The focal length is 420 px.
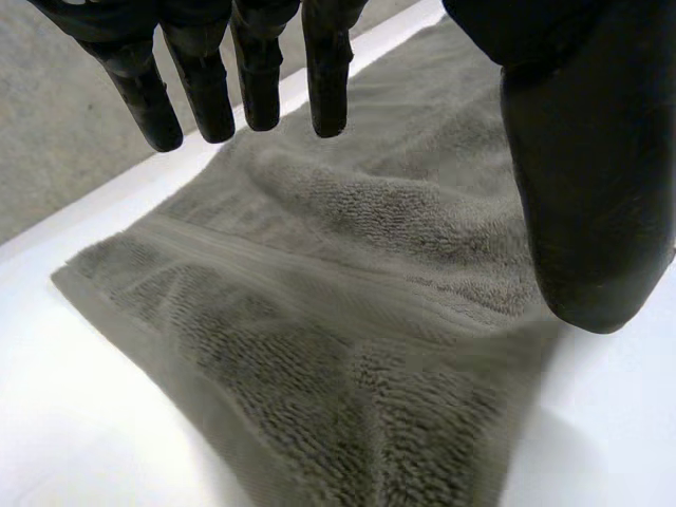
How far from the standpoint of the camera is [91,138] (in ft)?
2.03

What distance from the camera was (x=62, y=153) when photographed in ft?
1.98

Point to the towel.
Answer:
(349, 318)

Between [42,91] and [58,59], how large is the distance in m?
0.05

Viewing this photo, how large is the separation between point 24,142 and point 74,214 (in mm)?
122

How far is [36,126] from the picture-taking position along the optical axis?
22.73 inches

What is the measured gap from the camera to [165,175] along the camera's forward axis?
56.6cm

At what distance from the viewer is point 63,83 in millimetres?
580

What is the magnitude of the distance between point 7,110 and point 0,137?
0.04m

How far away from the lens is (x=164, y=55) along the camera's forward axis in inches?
25.15

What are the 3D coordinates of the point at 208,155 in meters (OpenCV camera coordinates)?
(-0.179, -0.139, 0.569)

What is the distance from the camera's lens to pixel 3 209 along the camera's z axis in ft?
1.92

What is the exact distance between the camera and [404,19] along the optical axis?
79.9 cm

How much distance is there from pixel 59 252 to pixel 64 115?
0.758ft

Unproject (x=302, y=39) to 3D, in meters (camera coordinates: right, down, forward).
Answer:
(-0.067, -0.398, 0.754)
